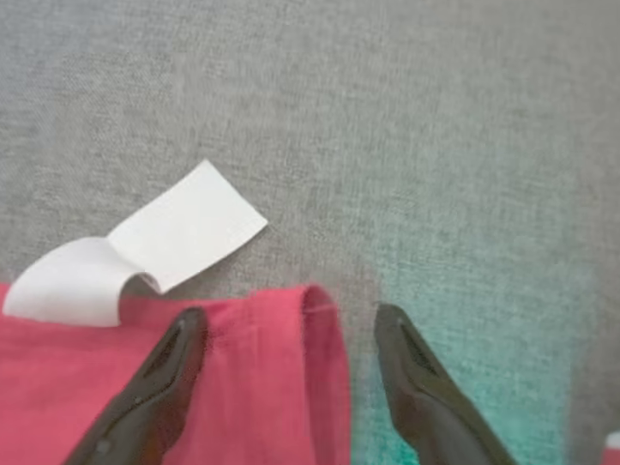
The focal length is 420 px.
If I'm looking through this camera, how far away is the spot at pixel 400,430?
0.082 m

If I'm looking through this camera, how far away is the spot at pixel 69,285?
0.087 m

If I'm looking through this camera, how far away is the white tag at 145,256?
0.102 m

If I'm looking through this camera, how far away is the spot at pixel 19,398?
0.084 m

